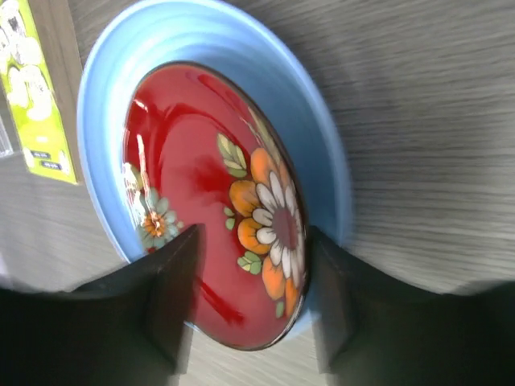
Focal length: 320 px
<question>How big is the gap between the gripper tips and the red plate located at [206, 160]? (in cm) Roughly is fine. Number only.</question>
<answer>4</answer>
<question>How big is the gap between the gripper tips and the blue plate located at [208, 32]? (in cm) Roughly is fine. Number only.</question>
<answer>9</answer>
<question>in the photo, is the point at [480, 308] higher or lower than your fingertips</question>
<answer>lower</answer>
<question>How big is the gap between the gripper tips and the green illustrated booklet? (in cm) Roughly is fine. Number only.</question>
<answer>27</answer>
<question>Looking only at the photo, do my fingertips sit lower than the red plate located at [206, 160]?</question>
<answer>yes</answer>
